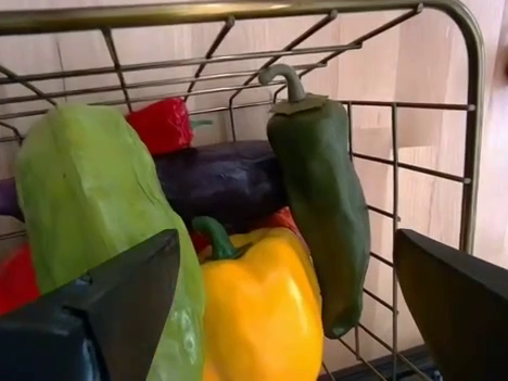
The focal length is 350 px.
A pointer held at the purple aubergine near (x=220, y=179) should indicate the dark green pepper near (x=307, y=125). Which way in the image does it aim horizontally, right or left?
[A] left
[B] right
B
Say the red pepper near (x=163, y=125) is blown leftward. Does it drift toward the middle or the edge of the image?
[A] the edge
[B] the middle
A
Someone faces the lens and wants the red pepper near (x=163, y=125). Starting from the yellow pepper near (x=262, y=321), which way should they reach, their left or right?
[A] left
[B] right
B
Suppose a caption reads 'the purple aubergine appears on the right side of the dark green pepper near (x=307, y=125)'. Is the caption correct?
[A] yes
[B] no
B
